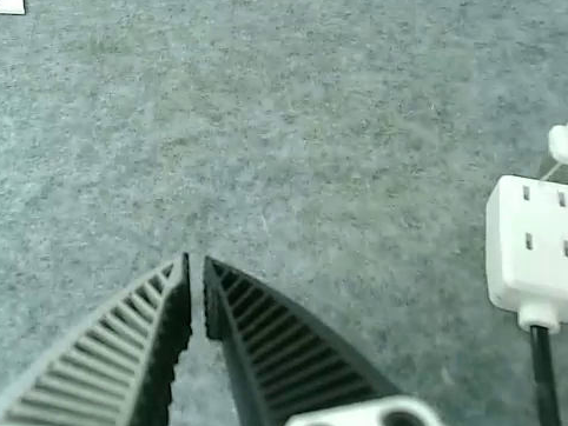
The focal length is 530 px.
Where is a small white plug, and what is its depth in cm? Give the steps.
Position in the image: (539, 251)
Edge pixels: (539, 181), (539, 325)
Size in pixels = 325 - 181 = 144 px
True size ≈ 5.4 cm
Depth = focal length · true size / size in pixels = 530 · 5.4 / 144 = 19.9 cm
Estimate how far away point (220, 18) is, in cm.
30.8
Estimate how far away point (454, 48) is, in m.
0.277
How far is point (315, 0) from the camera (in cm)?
31.2
